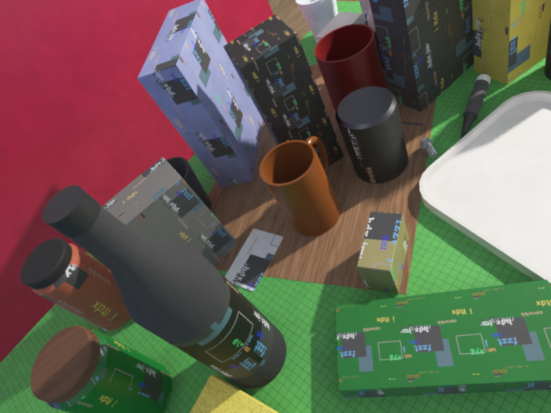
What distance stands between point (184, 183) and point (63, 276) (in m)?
0.183

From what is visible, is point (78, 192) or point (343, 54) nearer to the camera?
point (78, 192)

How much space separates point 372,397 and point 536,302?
17.7 centimetres

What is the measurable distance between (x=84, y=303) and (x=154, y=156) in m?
0.511

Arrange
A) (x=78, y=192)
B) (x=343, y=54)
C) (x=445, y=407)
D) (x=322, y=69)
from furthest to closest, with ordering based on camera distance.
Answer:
1. (x=343, y=54)
2. (x=322, y=69)
3. (x=445, y=407)
4. (x=78, y=192)

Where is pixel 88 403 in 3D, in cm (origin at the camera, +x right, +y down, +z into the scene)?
(-17.9, 18.9, 39.4)

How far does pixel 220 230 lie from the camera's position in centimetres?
55.6

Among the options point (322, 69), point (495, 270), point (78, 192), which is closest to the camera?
point (78, 192)

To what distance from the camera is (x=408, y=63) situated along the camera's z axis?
21.59 inches

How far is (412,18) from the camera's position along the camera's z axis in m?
0.500

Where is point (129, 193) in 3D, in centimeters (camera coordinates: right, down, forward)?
(-17.8, -1.6, 50.0)

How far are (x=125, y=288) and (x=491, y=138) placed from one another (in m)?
0.471

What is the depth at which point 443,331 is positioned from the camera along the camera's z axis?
0.388 m

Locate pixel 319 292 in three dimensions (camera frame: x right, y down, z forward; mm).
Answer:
(53, 104, 495)

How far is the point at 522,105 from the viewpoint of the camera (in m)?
0.538

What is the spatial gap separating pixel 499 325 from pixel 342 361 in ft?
0.487

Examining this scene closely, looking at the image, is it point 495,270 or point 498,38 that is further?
point 498,38

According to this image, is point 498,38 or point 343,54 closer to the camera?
point 498,38

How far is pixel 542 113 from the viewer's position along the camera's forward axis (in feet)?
1.705

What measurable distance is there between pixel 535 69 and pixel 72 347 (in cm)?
67.1

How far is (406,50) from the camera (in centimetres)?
53.4

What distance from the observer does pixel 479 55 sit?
0.582 m

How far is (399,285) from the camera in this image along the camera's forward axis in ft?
1.493
